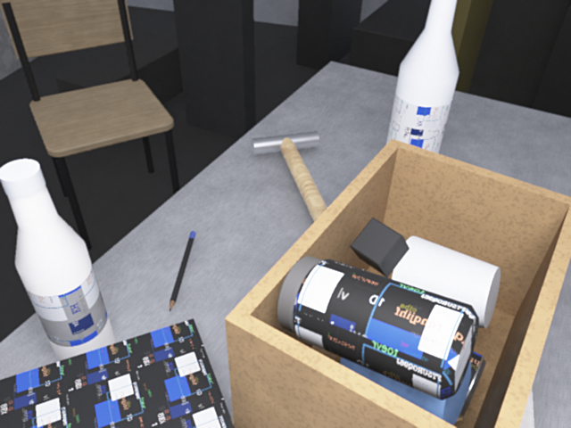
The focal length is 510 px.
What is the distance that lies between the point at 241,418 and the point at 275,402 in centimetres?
7.1

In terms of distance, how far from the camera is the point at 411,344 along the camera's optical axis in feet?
1.098

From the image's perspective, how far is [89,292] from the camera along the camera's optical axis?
0.480 m

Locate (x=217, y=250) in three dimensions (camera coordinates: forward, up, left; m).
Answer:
(0.667, -0.047, 0.089)

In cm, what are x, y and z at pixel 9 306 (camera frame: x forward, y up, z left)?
(175.8, -31.9, 95.4)

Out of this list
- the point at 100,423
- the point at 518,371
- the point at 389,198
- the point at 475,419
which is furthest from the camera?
the point at 389,198

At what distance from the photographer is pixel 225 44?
7.591ft

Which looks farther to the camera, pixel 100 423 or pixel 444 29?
pixel 444 29

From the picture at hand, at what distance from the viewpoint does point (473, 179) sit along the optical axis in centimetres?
52.2

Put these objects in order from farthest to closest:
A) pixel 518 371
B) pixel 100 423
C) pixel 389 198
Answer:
pixel 389 198
pixel 100 423
pixel 518 371

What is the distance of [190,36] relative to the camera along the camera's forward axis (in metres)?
2.384

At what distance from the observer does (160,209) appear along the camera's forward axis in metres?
0.727

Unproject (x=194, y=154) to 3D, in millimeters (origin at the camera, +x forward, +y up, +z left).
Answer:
(2503, 292, 445)

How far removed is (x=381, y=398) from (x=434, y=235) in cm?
30.2

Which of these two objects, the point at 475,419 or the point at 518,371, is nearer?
the point at 518,371

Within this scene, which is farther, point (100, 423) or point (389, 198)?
point (389, 198)

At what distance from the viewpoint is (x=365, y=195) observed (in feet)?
1.680

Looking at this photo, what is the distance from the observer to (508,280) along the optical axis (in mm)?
565

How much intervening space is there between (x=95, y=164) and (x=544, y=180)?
209.0 cm

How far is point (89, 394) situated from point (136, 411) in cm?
5.0

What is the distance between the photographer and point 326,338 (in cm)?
37.1

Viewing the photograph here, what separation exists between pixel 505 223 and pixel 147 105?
164.0 cm

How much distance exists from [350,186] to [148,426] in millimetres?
285
